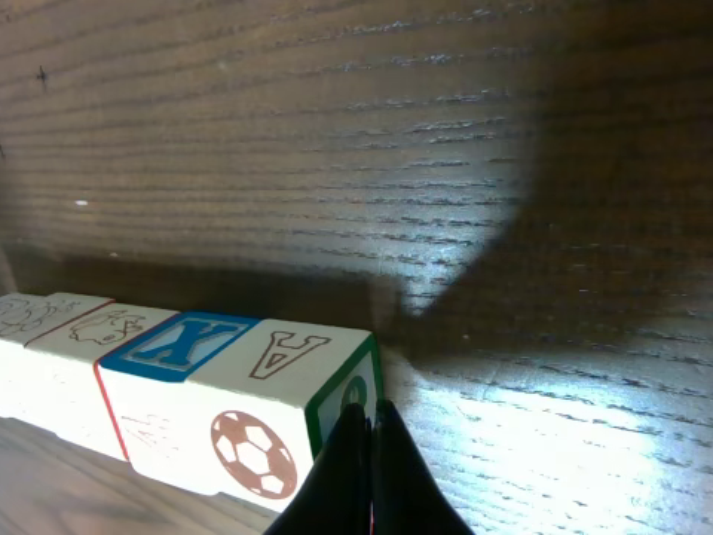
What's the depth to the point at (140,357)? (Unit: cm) 11.1cm
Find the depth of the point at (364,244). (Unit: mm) 101mm
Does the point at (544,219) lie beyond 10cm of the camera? no
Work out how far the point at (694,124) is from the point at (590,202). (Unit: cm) 1.8cm
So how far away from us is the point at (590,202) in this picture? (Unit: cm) 7.8cm
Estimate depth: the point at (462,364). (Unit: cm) 10.0cm
